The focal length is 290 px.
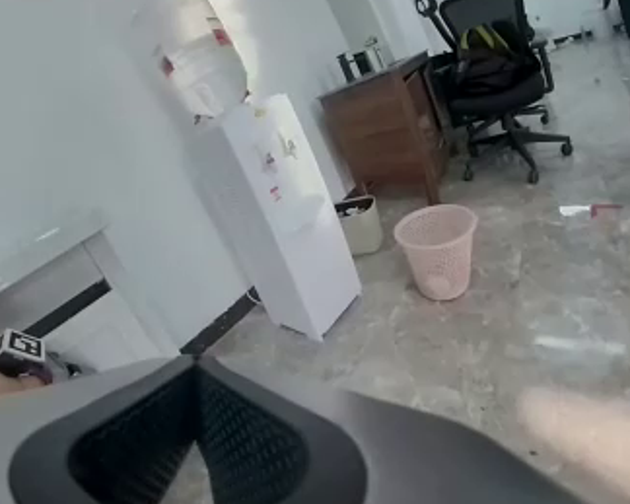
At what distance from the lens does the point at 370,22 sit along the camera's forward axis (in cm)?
271.6

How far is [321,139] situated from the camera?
1.790 metres

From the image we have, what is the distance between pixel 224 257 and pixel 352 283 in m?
0.560

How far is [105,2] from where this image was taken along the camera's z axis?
29.13 inches

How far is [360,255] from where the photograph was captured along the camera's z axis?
154.6cm

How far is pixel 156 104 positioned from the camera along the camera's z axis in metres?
0.972

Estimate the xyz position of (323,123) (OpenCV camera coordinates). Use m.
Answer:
(0.089, -0.798, 1.808)

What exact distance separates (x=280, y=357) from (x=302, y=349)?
0.283 ft

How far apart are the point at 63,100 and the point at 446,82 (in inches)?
78.32

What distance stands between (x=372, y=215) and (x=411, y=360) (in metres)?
0.727

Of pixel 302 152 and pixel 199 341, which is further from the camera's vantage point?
pixel 199 341

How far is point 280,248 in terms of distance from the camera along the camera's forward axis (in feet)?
3.077

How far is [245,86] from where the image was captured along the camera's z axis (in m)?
0.869

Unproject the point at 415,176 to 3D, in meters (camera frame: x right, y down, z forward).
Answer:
(0.557, -0.396, 1.646)

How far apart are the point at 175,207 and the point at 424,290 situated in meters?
1.016

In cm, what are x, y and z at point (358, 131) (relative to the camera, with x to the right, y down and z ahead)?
(26.9, -65.5, 162.1)

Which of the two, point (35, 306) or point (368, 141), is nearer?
point (35, 306)

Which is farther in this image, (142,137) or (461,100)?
(461,100)

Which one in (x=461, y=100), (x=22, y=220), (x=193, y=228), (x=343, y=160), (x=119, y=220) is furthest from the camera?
(x=343, y=160)

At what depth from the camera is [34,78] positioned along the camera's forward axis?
1.923 feet

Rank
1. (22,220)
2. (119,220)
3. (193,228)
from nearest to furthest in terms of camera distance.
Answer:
1. (22,220)
2. (119,220)
3. (193,228)

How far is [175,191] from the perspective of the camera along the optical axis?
3.519 ft

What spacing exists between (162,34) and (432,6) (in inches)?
79.24
